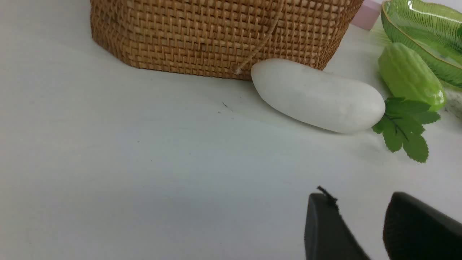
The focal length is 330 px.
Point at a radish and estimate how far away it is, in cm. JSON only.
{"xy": [317, 95], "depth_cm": 29.2}
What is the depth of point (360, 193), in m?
0.282
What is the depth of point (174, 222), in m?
0.210
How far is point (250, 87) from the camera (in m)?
0.343
